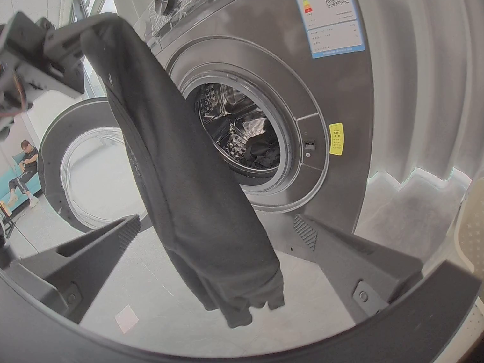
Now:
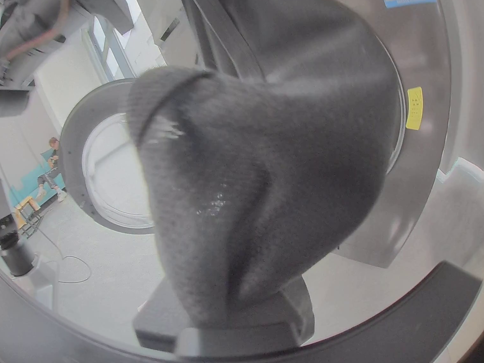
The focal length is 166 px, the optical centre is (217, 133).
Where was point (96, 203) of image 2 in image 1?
[73, 210]
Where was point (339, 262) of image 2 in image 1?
[294, 262]
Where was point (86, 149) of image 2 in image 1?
[65, 161]
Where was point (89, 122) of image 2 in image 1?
[67, 136]
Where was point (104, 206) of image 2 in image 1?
[80, 212]
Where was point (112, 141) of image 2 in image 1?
[87, 154]
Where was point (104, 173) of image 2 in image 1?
[80, 182]
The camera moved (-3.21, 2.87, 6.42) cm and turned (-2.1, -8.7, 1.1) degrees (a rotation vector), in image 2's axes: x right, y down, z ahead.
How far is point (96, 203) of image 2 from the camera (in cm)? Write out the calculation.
Same point in image 1: (73, 210)
Lens distortion: too large to triangulate
Estimated depth ≈ 37.0 cm
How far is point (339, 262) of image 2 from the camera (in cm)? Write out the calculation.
Same point in image 1: (294, 262)
Lens distortion: too large to triangulate
Estimated depth ≈ 34.1 cm
